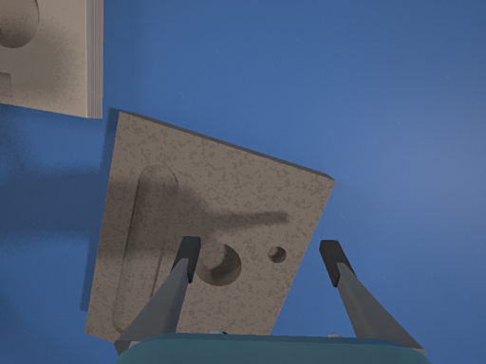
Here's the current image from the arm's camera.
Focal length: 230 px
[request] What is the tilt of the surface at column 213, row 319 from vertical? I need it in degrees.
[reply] 90
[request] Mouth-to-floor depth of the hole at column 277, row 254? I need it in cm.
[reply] 0.7
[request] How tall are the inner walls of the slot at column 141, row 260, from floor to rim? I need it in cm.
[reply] 0.3
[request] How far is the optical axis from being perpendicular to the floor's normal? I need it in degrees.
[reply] 75
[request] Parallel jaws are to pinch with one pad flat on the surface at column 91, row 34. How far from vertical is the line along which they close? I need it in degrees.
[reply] 90
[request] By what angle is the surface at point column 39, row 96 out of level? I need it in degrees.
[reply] 0
